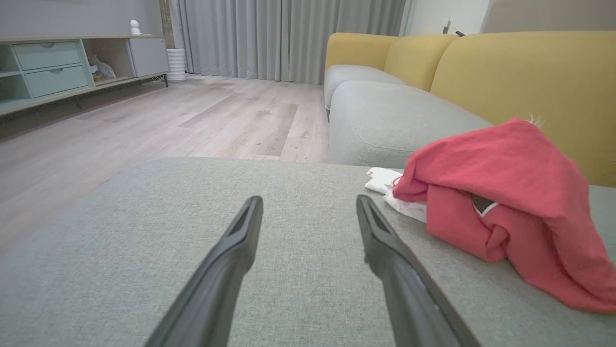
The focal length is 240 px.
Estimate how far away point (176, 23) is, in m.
2.98
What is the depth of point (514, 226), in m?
0.19
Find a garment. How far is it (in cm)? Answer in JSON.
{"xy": [506, 202], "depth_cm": 18.1}
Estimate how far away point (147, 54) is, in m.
2.08
